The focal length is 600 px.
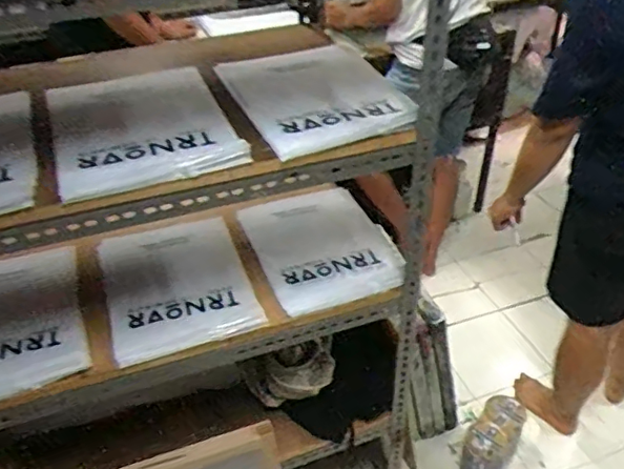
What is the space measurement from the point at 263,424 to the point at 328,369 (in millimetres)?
170

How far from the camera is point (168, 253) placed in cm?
119.3

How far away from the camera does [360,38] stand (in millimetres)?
1912

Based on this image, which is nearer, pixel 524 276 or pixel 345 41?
pixel 345 41

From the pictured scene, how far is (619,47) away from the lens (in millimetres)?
1036

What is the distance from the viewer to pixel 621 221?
1.24 meters

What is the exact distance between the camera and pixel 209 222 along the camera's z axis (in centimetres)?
121.5

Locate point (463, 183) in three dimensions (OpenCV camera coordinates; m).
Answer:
(0.648, -0.218, 2.570)

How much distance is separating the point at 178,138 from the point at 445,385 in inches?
41.88

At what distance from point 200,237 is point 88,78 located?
0.36 m

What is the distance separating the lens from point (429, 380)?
1564mm

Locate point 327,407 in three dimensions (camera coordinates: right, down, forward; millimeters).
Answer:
(32, 365, 1271)

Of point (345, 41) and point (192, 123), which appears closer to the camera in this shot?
point (192, 123)

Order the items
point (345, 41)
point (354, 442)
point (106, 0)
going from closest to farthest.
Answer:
point (106, 0) < point (354, 442) < point (345, 41)

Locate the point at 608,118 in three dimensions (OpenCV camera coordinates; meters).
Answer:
(0.557, -0.218, 1.130)

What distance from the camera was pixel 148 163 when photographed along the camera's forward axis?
0.81 meters

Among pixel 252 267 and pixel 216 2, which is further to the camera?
pixel 216 2

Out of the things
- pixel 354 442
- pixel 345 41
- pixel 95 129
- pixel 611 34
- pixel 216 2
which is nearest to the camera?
pixel 95 129

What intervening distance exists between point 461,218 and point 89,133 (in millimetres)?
1994

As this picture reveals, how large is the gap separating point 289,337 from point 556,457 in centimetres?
106.2

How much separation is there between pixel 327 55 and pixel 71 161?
1.749 ft

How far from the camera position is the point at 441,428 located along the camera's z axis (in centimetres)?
169.1

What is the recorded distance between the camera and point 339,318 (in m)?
1.07
